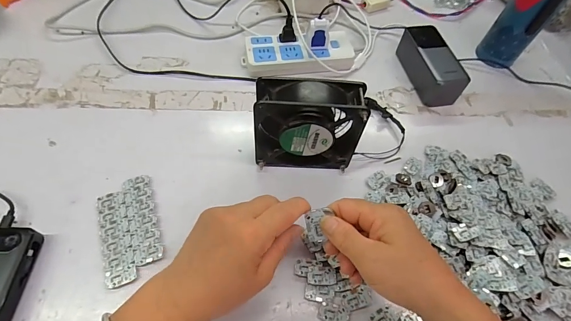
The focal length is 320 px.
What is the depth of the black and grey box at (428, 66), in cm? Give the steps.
Opposite edges: (404, 29), (454, 102)
Physical size ≈ 13.8 cm
Apparent size = sqrt((454 - 404)^2 + (102 - 29)^2) = 88 px
Depth = focal length * physical size / apparent size = 320 * 13.8 / 88 = 50.2 cm
